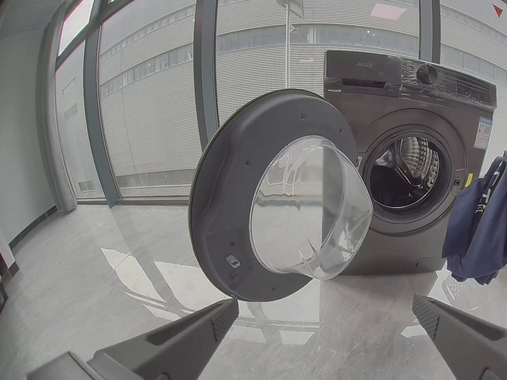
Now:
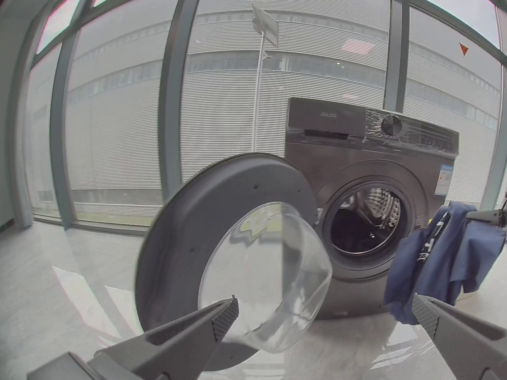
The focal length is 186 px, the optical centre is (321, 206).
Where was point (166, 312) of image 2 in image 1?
[218, 222]
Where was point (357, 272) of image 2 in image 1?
[396, 225]
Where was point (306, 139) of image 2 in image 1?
[344, 88]
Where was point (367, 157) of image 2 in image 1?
[404, 105]
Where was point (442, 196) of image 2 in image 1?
[482, 150]
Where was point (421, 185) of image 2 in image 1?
[460, 136]
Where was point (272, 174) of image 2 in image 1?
[317, 108]
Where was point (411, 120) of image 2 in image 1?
[447, 70]
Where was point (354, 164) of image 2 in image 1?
[392, 112]
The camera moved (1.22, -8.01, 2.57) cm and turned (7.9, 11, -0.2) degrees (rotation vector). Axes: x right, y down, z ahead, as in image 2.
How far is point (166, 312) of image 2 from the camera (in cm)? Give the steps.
Same point in image 1: (218, 222)
Lens distortion: too large to triangulate
Depth ≈ 16.7 cm
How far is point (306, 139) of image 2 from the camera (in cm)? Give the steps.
Same point in image 1: (344, 88)
Lens distortion: too large to triangulate
Depth ≈ 47.6 cm
